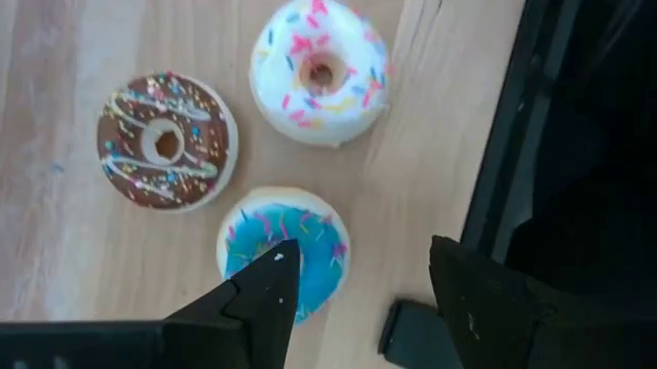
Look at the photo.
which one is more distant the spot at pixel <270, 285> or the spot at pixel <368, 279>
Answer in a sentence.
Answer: When the spot at pixel <270, 285> and the spot at pixel <368, 279> are compared by camera distance, the farther is the spot at pixel <368, 279>.
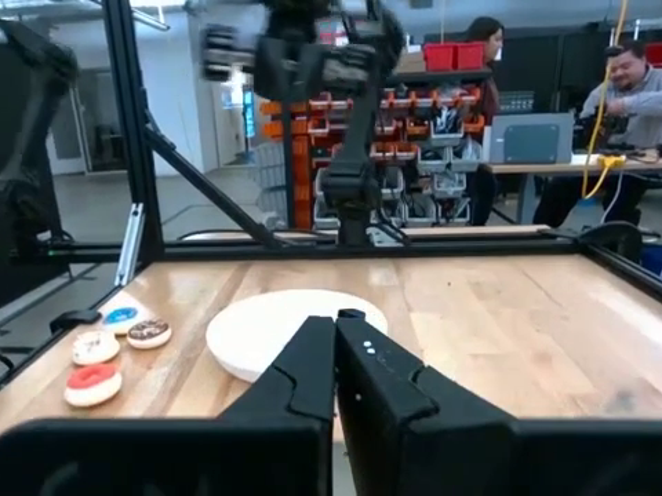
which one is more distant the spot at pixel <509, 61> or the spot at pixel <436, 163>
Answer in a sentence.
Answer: When the spot at pixel <509, 61> and the spot at pixel <436, 163> are compared by camera distance, the farther is the spot at pixel <509, 61>.
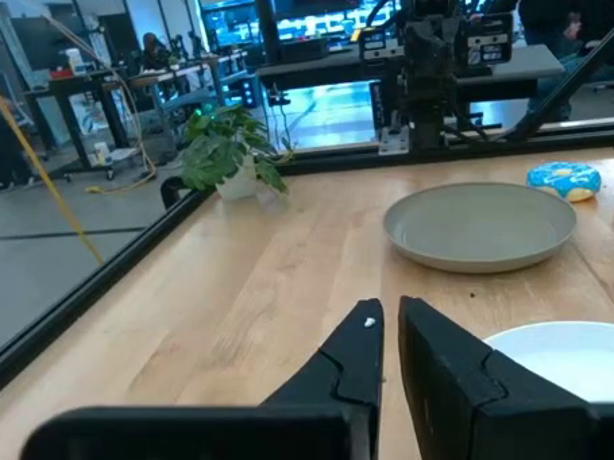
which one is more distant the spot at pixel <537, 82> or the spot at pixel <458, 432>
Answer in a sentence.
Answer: When the spot at pixel <537, 82> and the spot at pixel <458, 432> are compared by camera distance, the farther is the spot at pixel <537, 82>.
